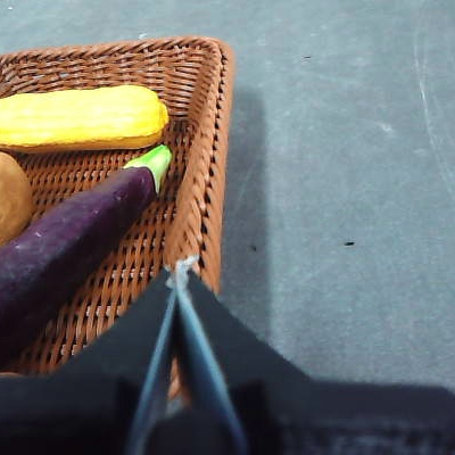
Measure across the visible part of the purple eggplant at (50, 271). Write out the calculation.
Real span: about 3.7 cm
Endpoints: (20, 236), (71, 295)
Apparent span = sqrt((71 - 20)^2 + (295 - 236)^2) = 78 px
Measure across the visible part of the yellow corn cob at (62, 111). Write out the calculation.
Real span: about 3.9 cm
Endpoints: (61, 91), (64, 149)
Apparent span = sqrt((64 - 61)^2 + (149 - 91)^2) = 58 px
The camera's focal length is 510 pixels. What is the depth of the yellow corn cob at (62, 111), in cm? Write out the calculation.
Depth = focal length * real span / apparent span = 510 * 3.9 / 58 = 34.3 cm
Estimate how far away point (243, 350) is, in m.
0.088
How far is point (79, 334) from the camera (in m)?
0.242
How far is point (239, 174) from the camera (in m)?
0.343
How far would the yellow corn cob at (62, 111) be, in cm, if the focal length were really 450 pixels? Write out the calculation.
Depth = focal length * real span / apparent span = 450 * 3.9 / 58 = 30.3 cm
